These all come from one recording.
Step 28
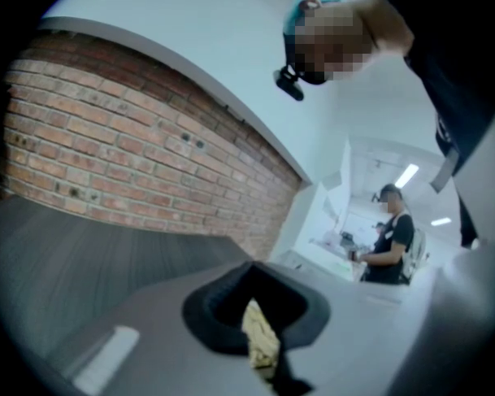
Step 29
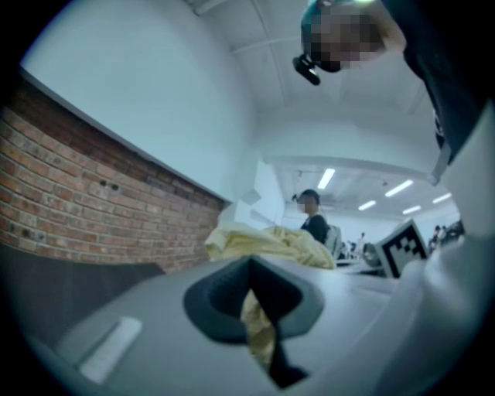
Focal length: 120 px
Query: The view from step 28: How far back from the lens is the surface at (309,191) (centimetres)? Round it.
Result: 113 centimetres
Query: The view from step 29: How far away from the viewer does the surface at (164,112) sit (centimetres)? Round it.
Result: 49 centimetres
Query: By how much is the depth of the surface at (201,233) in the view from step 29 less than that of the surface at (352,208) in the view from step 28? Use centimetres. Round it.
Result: 347 centimetres
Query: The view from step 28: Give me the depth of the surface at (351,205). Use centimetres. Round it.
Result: 459 centimetres
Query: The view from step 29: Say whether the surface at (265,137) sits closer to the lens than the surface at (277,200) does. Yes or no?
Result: yes
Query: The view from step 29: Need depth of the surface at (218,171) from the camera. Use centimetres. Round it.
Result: 102 centimetres
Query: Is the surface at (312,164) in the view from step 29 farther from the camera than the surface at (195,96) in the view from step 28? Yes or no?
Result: yes
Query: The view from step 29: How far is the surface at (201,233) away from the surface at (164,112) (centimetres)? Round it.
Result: 102 centimetres
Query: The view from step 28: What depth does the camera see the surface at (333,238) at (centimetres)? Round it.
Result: 192 centimetres
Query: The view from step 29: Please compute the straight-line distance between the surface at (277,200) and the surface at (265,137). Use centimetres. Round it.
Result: 262 centimetres
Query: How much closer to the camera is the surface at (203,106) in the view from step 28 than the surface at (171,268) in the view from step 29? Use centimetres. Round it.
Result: 29 centimetres
